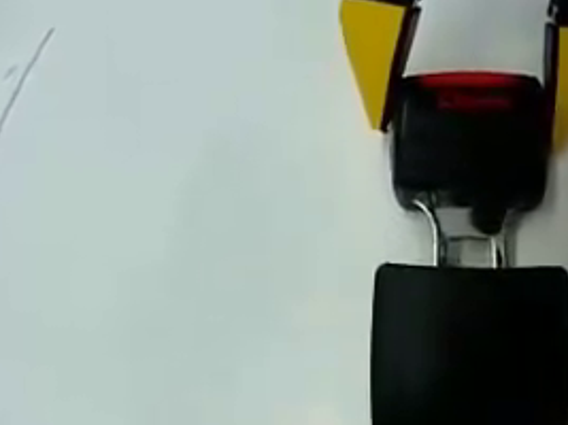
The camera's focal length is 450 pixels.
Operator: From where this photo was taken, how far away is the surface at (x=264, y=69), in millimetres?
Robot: 201 mm
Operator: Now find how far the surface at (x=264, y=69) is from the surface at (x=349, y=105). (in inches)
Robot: 2.0 in
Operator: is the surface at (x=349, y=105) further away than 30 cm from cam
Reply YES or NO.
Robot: NO
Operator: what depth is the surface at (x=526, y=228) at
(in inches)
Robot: 5.2 in
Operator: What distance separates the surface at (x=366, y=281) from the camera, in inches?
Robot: 5.7 in
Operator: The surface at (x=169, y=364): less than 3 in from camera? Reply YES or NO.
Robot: NO
